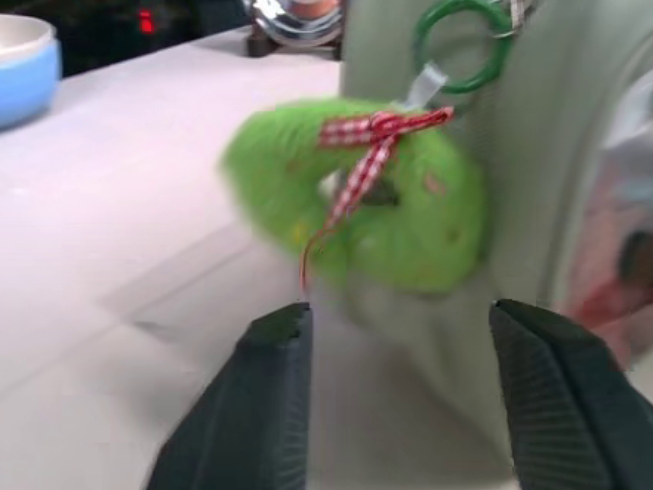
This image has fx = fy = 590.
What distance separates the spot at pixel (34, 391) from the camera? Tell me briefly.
The depth is 10 in.
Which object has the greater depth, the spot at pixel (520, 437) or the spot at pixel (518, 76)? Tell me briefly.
The spot at pixel (518, 76) is the more distant one.
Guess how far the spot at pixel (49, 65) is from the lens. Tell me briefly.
Estimated at 20 in.
